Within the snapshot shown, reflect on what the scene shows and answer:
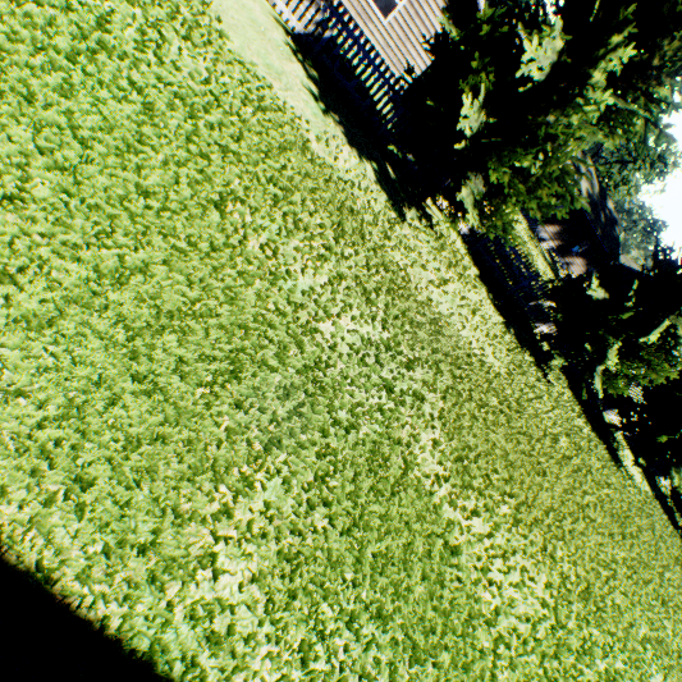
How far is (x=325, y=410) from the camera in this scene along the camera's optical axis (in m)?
4.59

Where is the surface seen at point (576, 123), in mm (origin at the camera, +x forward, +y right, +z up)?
(8063, 4670, 4266)

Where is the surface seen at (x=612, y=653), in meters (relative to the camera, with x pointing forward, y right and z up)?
(7.24, 5.30, -6.09)

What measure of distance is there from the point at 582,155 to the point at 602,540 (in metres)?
36.3

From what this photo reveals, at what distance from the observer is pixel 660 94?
8339mm

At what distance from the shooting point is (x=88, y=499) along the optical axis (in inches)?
104

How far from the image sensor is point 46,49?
14.3 feet

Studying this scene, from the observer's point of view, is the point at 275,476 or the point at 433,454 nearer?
the point at 275,476

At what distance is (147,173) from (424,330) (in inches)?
202

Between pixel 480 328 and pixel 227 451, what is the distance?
877cm

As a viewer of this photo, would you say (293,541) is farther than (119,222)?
No

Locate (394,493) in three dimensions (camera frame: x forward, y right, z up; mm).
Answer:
(4787, 660, -1843)

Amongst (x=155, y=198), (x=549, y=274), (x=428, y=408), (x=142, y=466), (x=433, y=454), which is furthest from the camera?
(x=549, y=274)

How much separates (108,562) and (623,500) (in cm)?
1681

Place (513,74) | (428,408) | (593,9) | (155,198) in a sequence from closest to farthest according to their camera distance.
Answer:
(155,198)
(428,408)
(593,9)
(513,74)

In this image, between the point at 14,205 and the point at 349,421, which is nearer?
the point at 14,205

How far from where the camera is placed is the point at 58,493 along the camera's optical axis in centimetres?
254

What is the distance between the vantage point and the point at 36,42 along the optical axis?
4272 millimetres

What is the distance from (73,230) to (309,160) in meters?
4.95

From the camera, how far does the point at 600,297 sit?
11999 mm

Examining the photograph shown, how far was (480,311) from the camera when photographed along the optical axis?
1157 cm

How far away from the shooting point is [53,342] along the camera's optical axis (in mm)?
3034

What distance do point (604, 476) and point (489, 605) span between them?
443 inches
